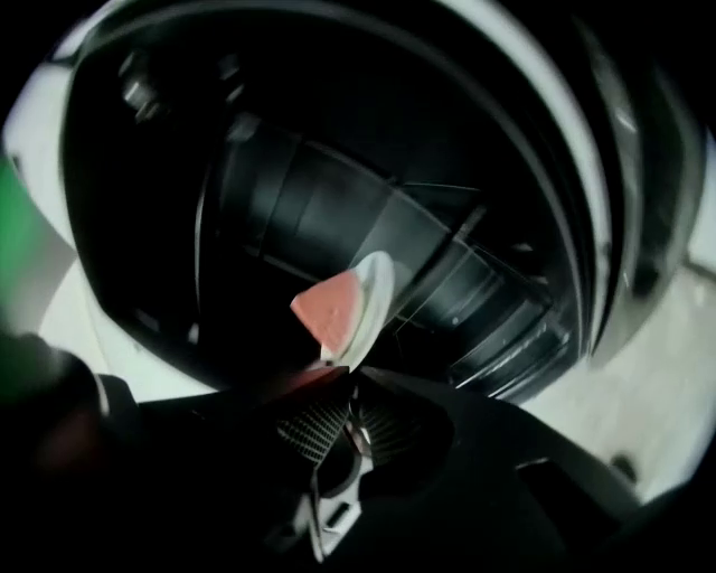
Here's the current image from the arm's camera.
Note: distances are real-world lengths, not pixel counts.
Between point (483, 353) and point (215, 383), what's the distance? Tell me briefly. About 65.3 cm, straight-line.
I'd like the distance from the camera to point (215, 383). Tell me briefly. Roughly 17.9 cm.
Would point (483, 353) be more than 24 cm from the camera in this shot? yes
